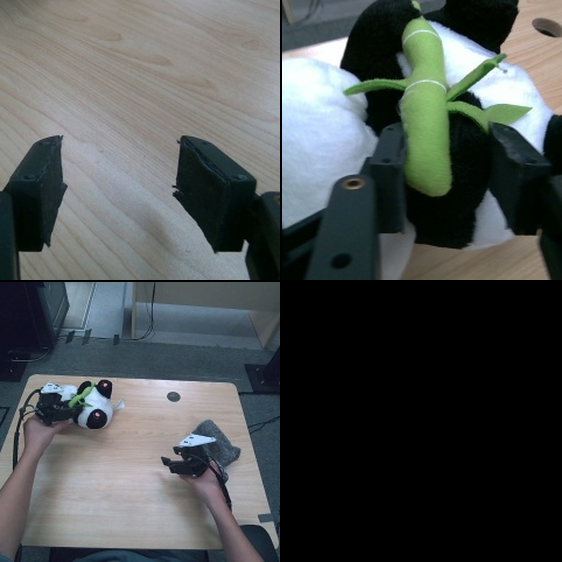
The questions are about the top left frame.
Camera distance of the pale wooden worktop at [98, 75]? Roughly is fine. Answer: Roughly 0.19 meters from the viewpoint.
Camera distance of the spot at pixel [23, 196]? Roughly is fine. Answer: Roughly 0.07 meters from the viewpoint.
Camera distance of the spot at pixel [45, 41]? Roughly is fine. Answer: Roughly 0.21 meters from the viewpoint.
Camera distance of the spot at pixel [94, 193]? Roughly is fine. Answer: Roughly 0.15 meters from the viewpoint.
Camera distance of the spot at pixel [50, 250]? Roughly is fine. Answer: Roughly 0.13 meters from the viewpoint.
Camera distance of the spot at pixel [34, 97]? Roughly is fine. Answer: Roughly 0.18 meters from the viewpoint.
